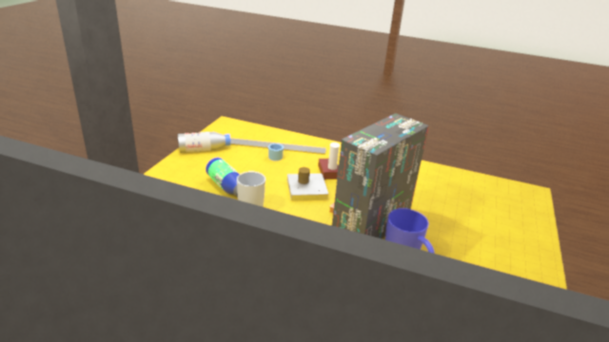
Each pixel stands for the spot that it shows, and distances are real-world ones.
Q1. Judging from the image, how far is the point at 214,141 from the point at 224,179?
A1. 7.6in.

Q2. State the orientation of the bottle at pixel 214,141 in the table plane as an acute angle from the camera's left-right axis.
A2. 16°.

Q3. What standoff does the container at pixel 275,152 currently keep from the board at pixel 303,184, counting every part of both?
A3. 3.7in.

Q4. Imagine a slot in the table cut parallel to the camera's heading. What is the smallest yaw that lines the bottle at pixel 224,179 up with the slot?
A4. 39°.

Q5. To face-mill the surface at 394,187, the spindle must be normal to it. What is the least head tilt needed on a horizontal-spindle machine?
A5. 0°.

